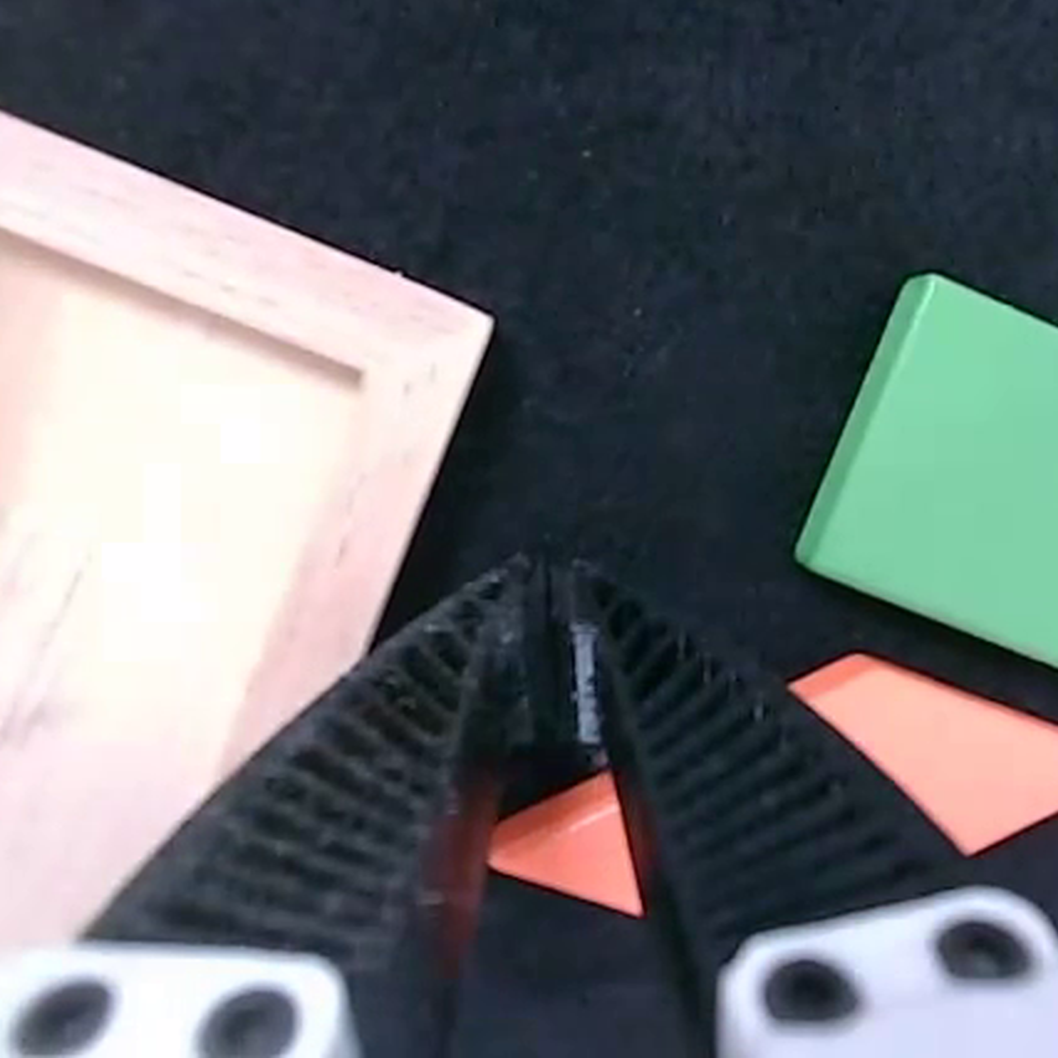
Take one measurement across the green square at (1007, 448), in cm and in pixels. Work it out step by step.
Real size ≈ 3.5 cm
Edge pixels: (936, 617), (1057, 330)
Apparent size = √((1057 - 936)² + (617 - 330)²) = 311 px
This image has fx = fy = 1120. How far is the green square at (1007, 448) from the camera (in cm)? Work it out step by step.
Depth = focal length · real size / apparent size = 1120 · 3.5 / 311 = 12.6 cm
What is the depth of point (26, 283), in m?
0.120
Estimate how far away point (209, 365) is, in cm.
12.3
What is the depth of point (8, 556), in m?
0.122
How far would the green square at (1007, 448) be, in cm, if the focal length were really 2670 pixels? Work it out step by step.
Depth = focal length · real size / apparent size = 2670 · 3.5 / 311 = 30.0 cm
